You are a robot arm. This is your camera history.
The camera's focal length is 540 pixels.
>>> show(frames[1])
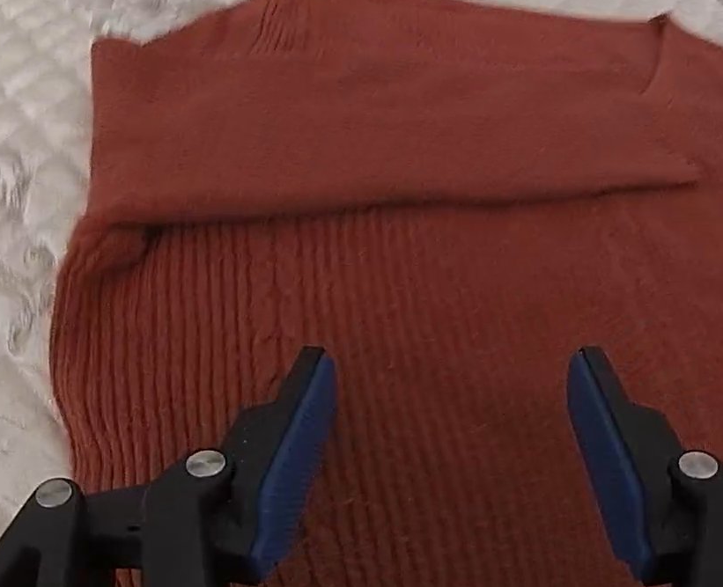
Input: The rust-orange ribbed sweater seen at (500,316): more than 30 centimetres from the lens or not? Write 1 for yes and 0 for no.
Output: 0
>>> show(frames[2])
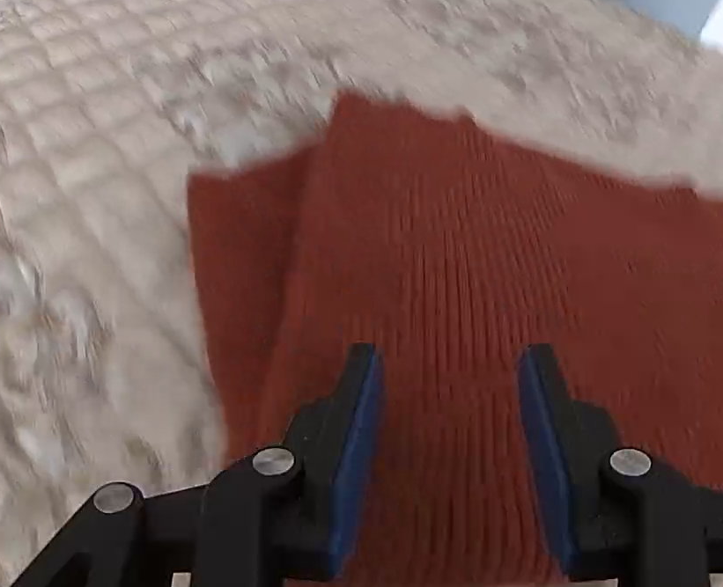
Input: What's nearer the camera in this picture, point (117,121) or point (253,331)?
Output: Point (253,331)
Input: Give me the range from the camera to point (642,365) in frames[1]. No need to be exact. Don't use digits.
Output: Fourteen centimetres
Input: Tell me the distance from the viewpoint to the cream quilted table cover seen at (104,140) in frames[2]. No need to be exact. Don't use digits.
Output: Twenty centimetres
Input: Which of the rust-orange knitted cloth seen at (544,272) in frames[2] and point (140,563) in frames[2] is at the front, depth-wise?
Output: Point (140,563) in frames[2]
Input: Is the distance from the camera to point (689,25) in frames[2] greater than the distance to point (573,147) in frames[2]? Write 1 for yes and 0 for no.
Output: 1
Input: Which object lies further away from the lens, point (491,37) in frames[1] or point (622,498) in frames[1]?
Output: Point (491,37) in frames[1]
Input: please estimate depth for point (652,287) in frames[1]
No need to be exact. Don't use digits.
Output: Fifteen centimetres
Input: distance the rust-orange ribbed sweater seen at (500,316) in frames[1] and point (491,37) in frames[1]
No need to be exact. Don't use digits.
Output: Fifteen centimetres
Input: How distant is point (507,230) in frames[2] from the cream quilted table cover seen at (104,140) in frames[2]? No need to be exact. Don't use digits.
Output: Seventeen centimetres
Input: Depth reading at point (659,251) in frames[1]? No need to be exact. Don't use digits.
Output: Sixteen centimetres
